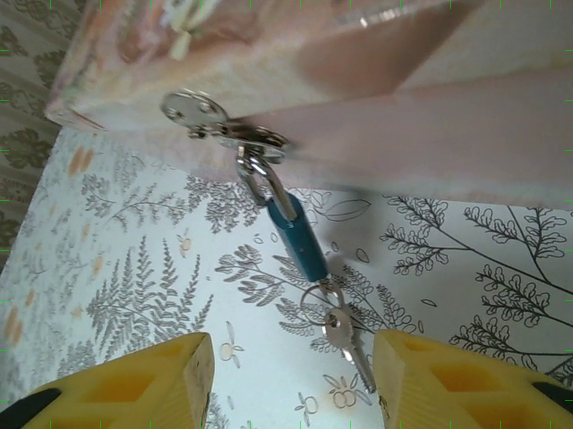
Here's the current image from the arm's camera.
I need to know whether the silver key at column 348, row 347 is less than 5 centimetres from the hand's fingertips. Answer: yes
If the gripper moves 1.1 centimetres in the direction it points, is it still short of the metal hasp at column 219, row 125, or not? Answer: yes
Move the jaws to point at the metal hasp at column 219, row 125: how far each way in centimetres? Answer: Translate 1.9 centimetres left and 5.4 centimetres up.
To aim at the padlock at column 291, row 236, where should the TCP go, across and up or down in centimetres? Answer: Shift it 0.0 centimetres left and 1.8 centimetres up.
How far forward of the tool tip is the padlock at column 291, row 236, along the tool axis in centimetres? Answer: About 3.0 centimetres, forward only.
